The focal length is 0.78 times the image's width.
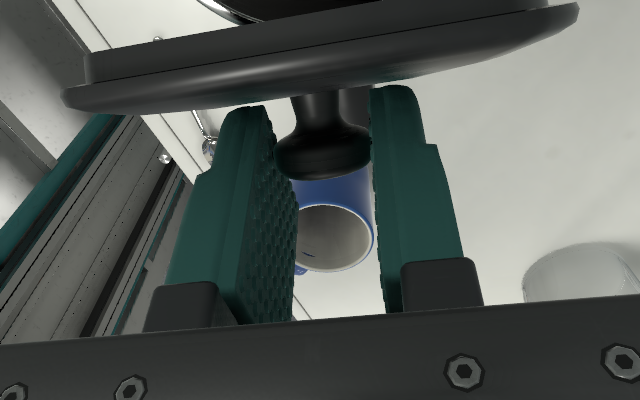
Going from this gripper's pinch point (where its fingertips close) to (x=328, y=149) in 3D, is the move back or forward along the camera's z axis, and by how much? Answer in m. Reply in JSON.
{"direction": "back", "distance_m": 0.022}

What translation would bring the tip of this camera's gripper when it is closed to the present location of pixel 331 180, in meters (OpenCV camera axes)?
(0.007, -0.004, 0.276)

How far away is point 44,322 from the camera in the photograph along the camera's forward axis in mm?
659

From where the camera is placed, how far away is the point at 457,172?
47.7 centimetres

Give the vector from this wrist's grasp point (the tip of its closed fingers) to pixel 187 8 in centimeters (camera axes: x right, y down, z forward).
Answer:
(-10.6, -13.8, 26.2)

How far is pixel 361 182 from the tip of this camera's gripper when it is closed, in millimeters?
298

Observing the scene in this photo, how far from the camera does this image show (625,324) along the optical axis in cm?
6.0

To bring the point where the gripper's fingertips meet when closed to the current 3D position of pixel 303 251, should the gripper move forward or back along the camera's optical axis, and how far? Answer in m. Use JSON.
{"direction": "forward", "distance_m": 0.311}

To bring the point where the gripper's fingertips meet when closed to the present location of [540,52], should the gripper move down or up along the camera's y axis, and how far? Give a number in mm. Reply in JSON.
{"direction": "up", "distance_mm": 106}

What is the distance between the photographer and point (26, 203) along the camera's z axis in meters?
0.689

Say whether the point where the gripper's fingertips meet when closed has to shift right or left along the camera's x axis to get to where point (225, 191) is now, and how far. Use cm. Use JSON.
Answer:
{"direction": "left", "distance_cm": 2.1}

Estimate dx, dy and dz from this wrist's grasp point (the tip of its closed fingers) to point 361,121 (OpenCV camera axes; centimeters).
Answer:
(1.5, -2.1, 8.2)

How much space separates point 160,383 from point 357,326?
1.07 inches

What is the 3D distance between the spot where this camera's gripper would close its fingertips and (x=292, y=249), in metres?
0.026

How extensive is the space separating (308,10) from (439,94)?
0.237 m

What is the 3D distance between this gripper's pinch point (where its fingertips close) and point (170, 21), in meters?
0.323

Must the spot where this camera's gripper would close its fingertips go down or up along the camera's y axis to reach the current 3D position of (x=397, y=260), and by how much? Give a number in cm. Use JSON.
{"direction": "down", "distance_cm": 2.2}

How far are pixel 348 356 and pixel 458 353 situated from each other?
14 mm

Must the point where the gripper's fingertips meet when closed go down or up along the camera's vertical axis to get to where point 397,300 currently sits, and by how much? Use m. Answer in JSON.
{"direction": "down", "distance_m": 0.029}

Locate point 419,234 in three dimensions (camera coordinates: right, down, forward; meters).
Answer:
(0.016, 0.006, 0.083)
